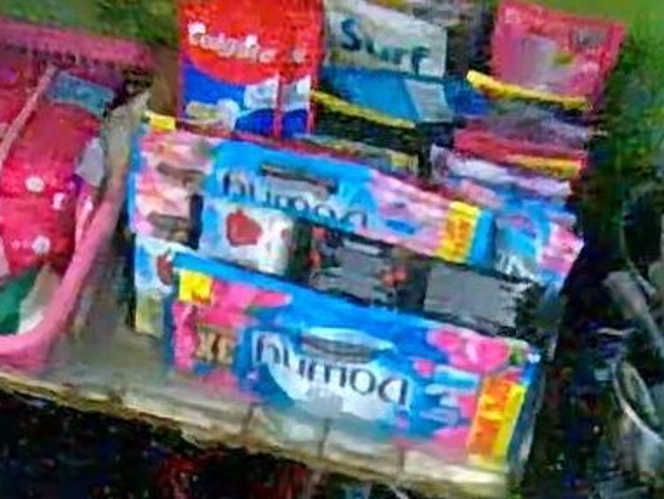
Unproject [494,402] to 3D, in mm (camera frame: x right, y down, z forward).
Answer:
(101, 95, 683)

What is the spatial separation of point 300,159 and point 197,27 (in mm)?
114

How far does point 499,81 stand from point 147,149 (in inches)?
9.31

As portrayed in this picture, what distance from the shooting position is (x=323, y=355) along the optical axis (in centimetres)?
69.4

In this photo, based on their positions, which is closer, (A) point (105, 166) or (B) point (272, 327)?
(B) point (272, 327)

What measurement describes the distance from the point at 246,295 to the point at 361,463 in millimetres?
139

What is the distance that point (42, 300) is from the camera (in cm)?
75.9

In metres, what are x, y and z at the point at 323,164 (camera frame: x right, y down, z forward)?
(-0.006, -0.054, 0.699)

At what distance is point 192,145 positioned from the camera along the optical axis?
72.0cm

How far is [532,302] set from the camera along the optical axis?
69.4 cm

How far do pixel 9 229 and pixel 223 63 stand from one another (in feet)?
0.63

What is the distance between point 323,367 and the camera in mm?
697

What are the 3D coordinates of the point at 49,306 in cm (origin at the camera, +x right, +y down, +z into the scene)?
(-19.3, 3.9, 74.3)

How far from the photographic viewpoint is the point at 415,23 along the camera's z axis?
69.7 centimetres

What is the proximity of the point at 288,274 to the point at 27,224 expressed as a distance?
0.20 meters

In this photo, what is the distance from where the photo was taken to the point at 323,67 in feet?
2.35

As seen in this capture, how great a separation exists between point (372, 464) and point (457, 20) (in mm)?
296

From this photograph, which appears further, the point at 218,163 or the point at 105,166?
the point at 105,166

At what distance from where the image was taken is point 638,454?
0.69m

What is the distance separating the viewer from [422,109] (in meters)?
0.70
